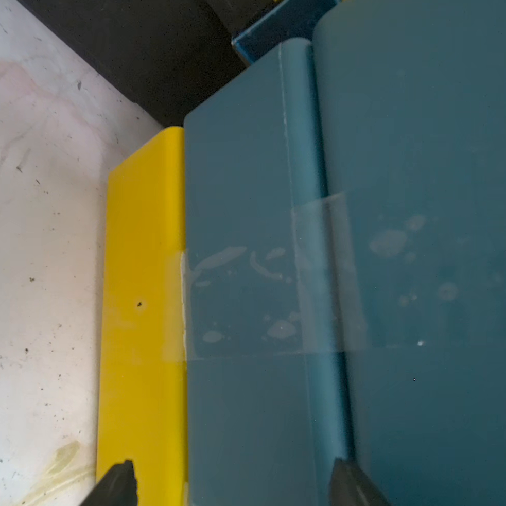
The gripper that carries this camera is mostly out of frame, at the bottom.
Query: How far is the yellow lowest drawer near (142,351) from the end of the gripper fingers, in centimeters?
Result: 10
